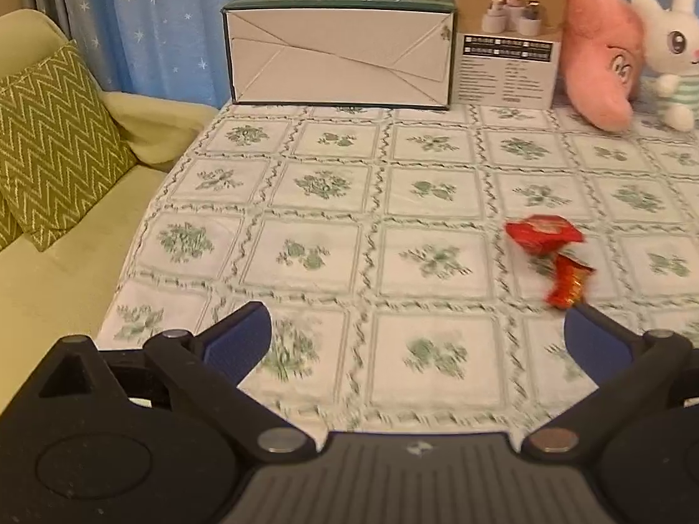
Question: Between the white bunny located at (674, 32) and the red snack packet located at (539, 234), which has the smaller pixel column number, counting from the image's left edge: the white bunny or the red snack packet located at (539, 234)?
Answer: the red snack packet

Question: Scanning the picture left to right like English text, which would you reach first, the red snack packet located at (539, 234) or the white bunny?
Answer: the red snack packet

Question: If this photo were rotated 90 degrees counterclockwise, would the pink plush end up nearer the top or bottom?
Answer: top

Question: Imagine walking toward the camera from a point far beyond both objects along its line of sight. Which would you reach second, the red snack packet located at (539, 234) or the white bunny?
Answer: the red snack packet

